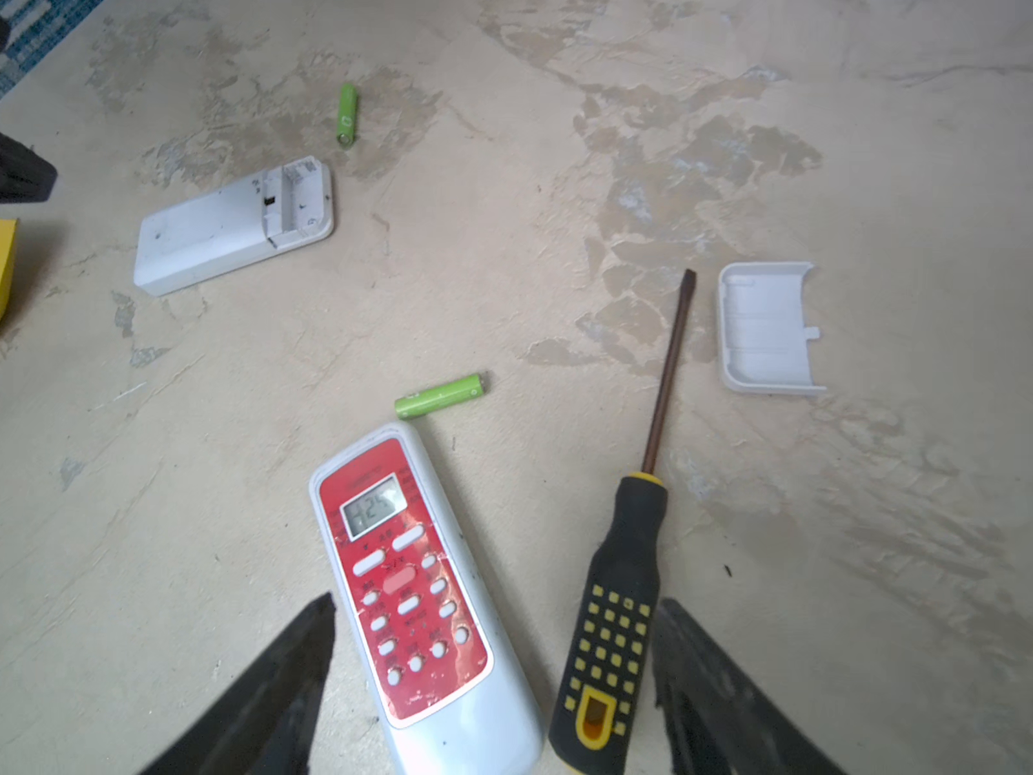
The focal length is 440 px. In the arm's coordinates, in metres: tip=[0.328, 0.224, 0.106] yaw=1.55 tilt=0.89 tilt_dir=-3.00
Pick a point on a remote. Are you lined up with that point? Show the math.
Remote: at (414, 583)
Going straight down, the gripper lands at: (532, 607)
Error right in the image ≈ -0.044 m
Error up in the image ≈ 0.009 m
Image right, in the arm's axes = (cos(yaw), sin(yaw)) = (cos(1.55), sin(1.55)) = (0.021, 1.000)
Image up, in the arm's axes = (-sin(yaw), cos(yaw)) = (-1.000, 0.021)
Move = error right × image right + error up × image up = -0.044 × (0.021, 1.000) + 0.009 × (-1.000, 0.021) = (-0.010, -0.044) m
Target = tip + move = (0.328, 0.224) + (-0.010, -0.044) = (0.318, 0.180) m
Length of the move = √((-0.010)² + (-0.044)²) = 0.045 m
Lined up (within 0.02 m)? 0.045 ≥ 0.02, so no
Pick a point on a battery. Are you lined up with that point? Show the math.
Battery: at (440, 396)
Going straight down, the gripper lands at: (532, 607)
Error right in the image ≈ -0.039 m
Error up in the image ≈ 0.085 m
Image right, in the arm's axes = (cos(yaw), sin(yaw)) = (cos(1.55), sin(1.55)) = (0.021, 1.000)
Image up, in the arm's axes = (-sin(yaw), cos(yaw)) = (-1.000, 0.021)
Move = error right × image right + error up × image up = -0.039 × (0.021, 1.000) + 0.085 × (-1.000, 0.021) = (-0.086, -0.037) m
Target = tip + move = (0.328, 0.224) + (-0.086, -0.037) = (0.242, 0.187) m
Length of the move = √((-0.086)² + (-0.037)²) = 0.094 m
Lined up (within 0.02 m)? 0.094 ≥ 0.02, so no
